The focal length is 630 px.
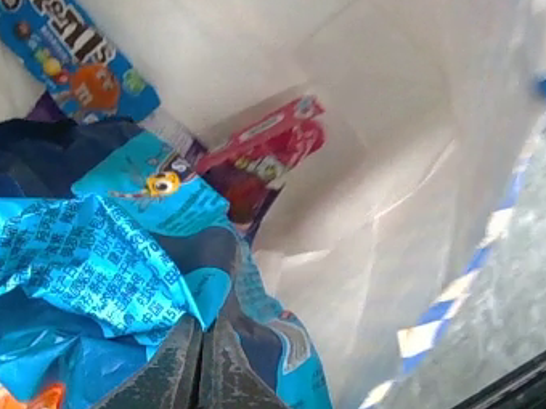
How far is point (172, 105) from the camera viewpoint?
41.4cm

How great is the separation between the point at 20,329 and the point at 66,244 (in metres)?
0.026

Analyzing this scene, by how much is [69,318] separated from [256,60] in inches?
12.33

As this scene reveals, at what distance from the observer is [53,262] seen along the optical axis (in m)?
0.143

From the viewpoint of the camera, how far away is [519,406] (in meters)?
0.533

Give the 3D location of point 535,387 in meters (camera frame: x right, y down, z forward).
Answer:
(0.226, 0.158, 0.542)

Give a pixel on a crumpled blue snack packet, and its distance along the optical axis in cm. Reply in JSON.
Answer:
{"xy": [28, 263], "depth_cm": 14.1}

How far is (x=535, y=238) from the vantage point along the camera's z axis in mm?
564

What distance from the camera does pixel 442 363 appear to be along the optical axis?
1.703ft

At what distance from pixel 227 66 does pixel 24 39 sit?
13.0cm

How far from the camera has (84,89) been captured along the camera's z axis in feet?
1.216

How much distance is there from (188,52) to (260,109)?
0.061 m

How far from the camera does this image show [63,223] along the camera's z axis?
0.142 m

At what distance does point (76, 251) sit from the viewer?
5.62 inches

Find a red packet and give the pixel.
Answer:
(262, 154)

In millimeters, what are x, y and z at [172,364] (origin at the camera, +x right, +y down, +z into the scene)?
(-18, 28, 108)
